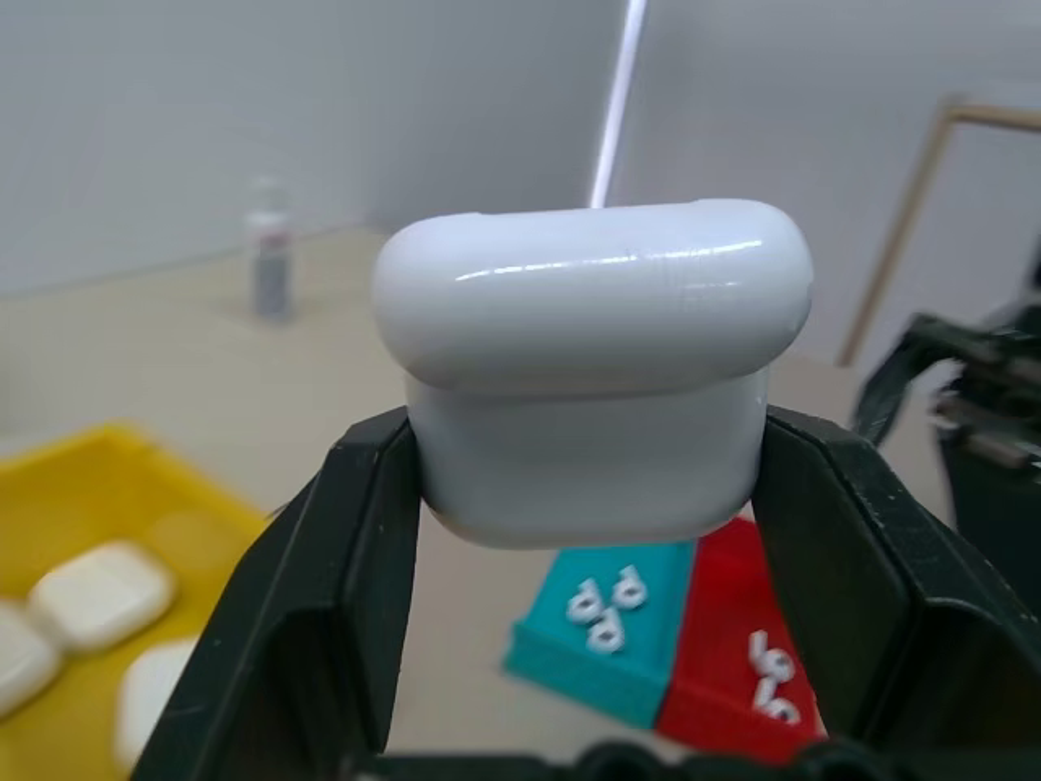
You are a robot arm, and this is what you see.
**What's the grasp width for the white case?**
Probably around 46mm.

**What's the distance to the white case from the camera position?**
Roughly 75mm from the viewpoint.

